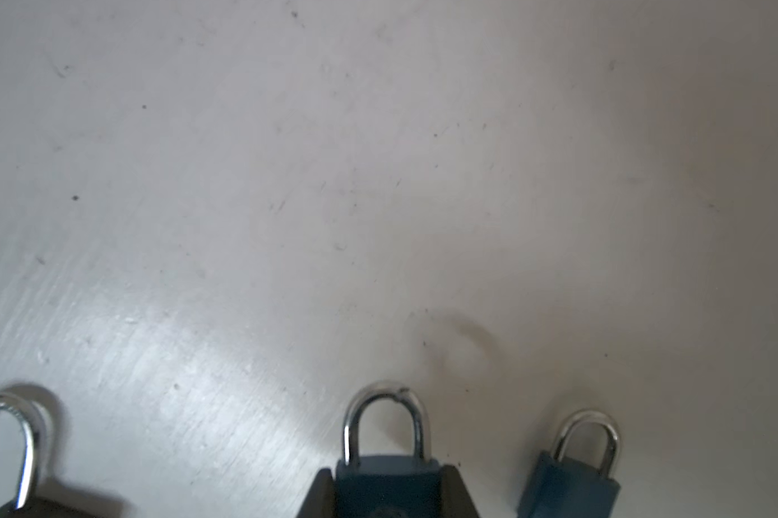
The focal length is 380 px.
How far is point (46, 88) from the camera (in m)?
0.110
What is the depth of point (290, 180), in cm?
11.4
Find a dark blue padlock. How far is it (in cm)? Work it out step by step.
Location: (384, 487)
Edges: (336, 486), (439, 486)
Size in the image = 439 − 336 = 103 px
Actual size ≈ 2.2 cm
Distance = focal length × actual size / size in the image = 380 × 2.2 / 103 = 8.1 cm
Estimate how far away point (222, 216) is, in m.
0.114
